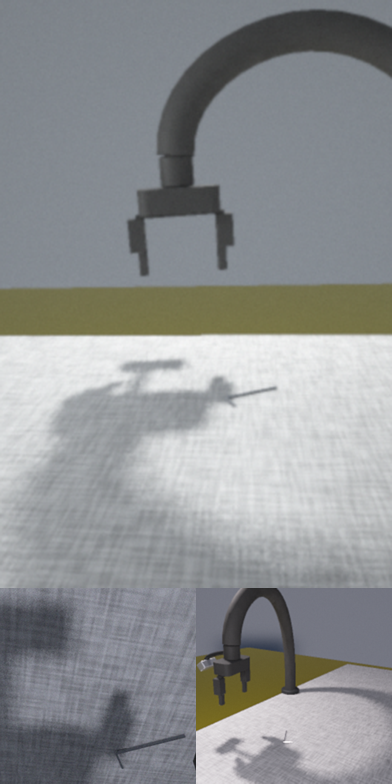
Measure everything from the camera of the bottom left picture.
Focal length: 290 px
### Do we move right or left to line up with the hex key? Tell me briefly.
Right, no doubt.

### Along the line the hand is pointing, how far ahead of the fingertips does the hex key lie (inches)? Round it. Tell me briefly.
The hex key: 5 inches.

